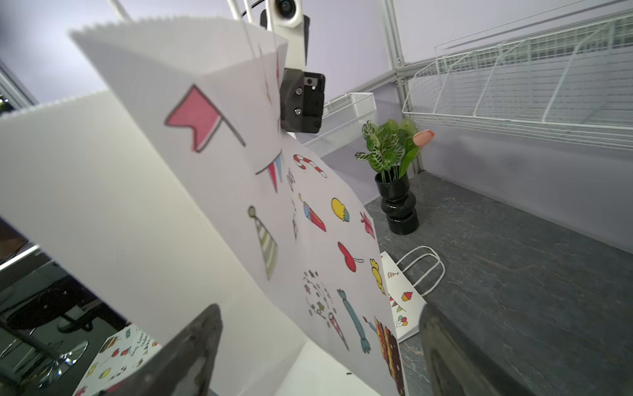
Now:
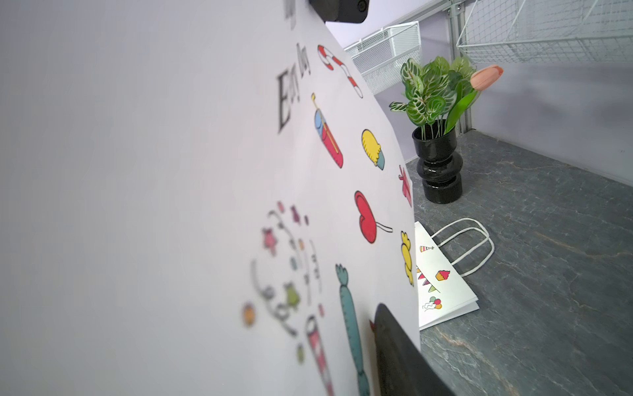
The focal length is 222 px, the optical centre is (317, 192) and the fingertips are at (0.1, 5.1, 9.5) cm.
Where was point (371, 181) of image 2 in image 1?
[343, 232]
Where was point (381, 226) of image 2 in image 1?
[356, 259]
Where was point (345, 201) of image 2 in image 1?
[332, 251]
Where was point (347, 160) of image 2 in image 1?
[327, 224]
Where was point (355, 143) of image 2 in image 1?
[328, 211]
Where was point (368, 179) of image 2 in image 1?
[341, 231]
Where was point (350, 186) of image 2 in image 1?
[333, 241]
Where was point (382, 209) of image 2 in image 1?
[354, 248]
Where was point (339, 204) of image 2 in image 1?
[329, 254]
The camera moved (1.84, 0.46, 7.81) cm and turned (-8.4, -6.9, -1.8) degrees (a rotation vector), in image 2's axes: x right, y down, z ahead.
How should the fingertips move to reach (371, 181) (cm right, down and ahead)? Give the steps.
Same point in image 1: (343, 232)
Lens distortion: small, but non-square pixels can throw off triangulation
Estimated depth ≈ 15.3 cm
Right of the camera = (x - centre x) * depth / focal length = (371 - 317) * 15.3 / 222 = 3.7 cm
Down from the camera = (y - centre y) * depth / focal length = (181 - 192) * 15.3 / 222 = -0.8 cm
From the fingertips = (right, down, depth) - fingertips = (3.7, -0.8, 15.3) - (0.1, 5.1, 9.5) = (3.6, -5.9, 5.8) cm
Between the fingers? no
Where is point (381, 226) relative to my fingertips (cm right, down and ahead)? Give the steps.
Same point in image 1: (356, 259)
Lens distortion: small
Corrected for the turn = (356, 259) rotated by (8.4, 6.9, 1.8) degrees = (381, 228)
Shift in y = 228 - 226 = 2 px, too small to triangulate
Estimated depth ≈ 13.9 cm
Right of the camera = (x - centre x) * depth / focal length = (381 - 317) * 13.9 / 222 = 4.0 cm
Down from the camera = (y - centre y) * depth / focal length = (226 - 192) * 13.9 / 222 = 2.1 cm
From the fingertips = (right, down, depth) - fingertips = (4.0, 2.1, 13.9) - (0.1, 5.1, 9.5) = (3.9, -3.0, 4.4) cm
Between the fingers? no
